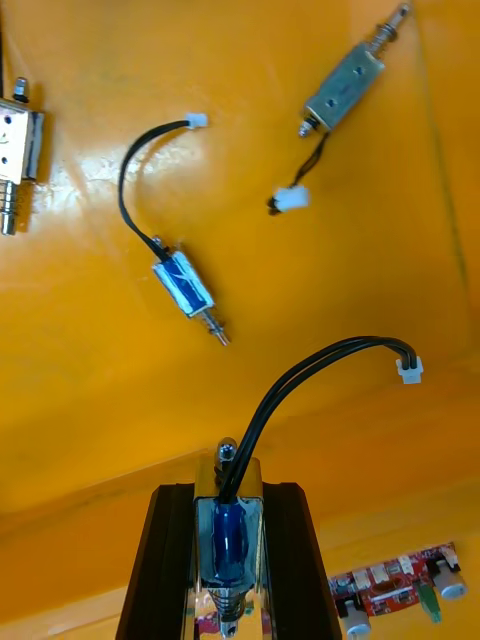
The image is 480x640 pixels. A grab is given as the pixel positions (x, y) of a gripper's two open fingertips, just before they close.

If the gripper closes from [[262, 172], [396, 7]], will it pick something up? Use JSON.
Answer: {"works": true}

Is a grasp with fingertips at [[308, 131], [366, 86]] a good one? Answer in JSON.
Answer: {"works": false, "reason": "too_narrow"}

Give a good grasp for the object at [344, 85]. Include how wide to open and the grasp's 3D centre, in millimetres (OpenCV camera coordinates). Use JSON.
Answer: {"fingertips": [[294, 67], [364, 129]], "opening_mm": 38, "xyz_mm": [41, -86, 159]}

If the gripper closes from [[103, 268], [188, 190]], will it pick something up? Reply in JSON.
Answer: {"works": true}

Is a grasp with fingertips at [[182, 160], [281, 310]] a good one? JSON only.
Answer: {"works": false, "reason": "misses"}

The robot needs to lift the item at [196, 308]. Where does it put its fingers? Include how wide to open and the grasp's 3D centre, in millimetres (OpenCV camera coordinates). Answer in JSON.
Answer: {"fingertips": [[153, 302], [221, 259]], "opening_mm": 38, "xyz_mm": [-20, -13, 182]}

